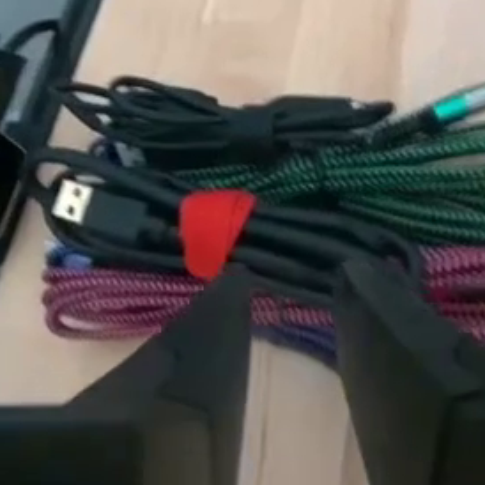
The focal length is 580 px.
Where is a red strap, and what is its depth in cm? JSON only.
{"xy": [213, 209], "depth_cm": 16.3}
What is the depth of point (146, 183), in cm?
17.4
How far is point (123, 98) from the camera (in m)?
0.207
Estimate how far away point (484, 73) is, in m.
0.217
